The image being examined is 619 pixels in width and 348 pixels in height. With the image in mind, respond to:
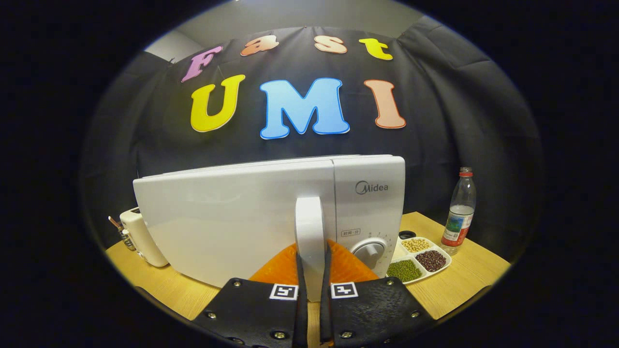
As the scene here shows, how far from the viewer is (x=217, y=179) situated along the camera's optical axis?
11.9 centimetres

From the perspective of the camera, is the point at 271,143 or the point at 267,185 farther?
the point at 271,143

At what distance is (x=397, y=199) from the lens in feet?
0.42

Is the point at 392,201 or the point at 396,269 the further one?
the point at 396,269

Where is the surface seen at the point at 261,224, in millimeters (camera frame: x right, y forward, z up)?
(-46, 127, -45)

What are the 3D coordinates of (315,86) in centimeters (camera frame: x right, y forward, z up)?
(0.2, 53.4, 43.5)

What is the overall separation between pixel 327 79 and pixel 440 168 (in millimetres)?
684

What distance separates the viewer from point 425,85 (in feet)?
1.75

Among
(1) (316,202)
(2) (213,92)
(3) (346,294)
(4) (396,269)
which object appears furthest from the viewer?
(2) (213,92)

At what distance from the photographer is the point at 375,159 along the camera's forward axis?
4.84 inches

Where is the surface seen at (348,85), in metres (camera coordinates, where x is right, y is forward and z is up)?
(0.145, 0.545, 0.457)

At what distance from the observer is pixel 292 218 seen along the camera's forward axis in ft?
0.41

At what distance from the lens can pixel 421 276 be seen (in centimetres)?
16.9

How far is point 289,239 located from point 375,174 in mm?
98

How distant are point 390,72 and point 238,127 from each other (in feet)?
2.61

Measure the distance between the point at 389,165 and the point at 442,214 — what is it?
0.77 meters

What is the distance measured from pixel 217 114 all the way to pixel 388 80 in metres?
0.81

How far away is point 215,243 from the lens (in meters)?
0.13

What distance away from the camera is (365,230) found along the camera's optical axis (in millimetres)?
132

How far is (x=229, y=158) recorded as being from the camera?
54.5 centimetres

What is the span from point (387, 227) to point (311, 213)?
0.08m

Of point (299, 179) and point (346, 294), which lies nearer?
point (346, 294)

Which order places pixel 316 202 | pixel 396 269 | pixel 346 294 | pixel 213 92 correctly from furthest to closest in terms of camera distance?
pixel 213 92
pixel 396 269
pixel 316 202
pixel 346 294
